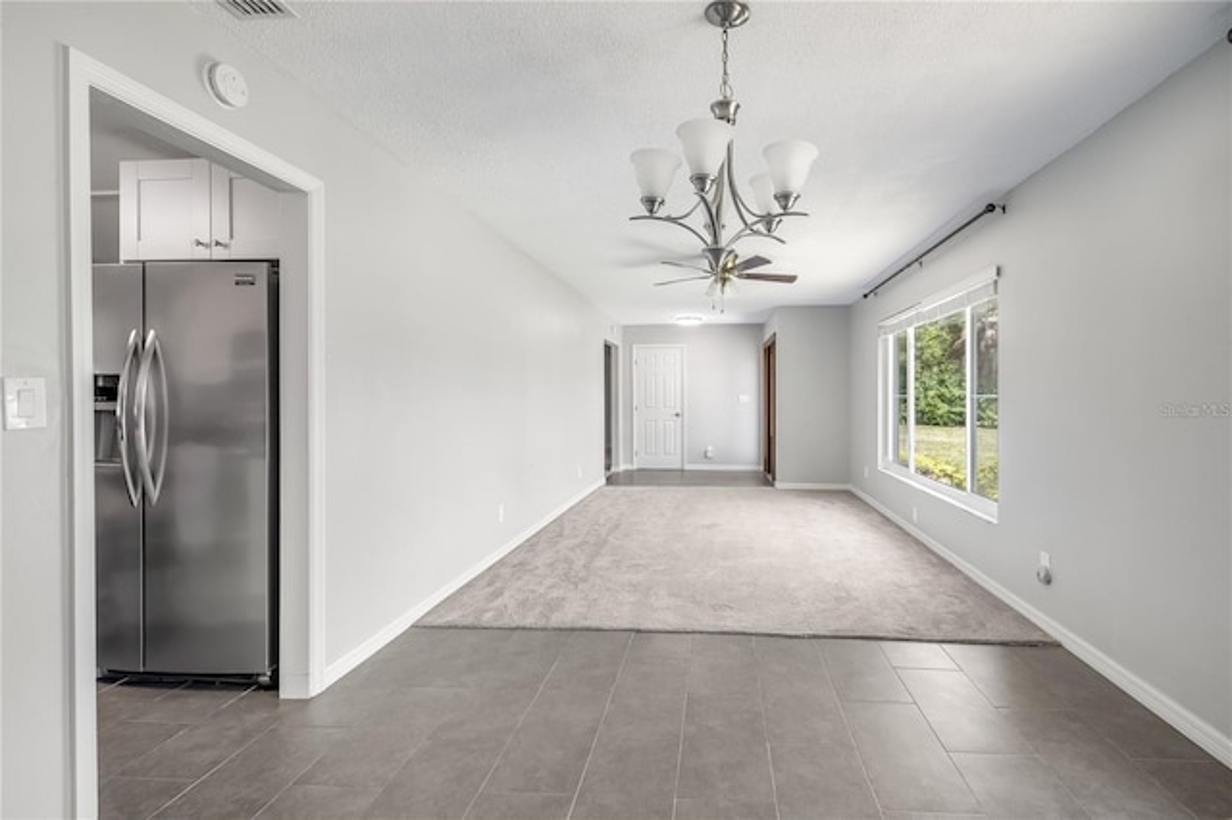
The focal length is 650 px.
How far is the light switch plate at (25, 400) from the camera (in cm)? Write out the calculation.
Edges: (24, 376), (24, 430)
Physical size ≈ 12.8 cm
Size in pixels = 430 - 376 = 54 px
Depth = focal length × physical size / size in pixels = 650 × 12.8 / 54 = 154.1 cm
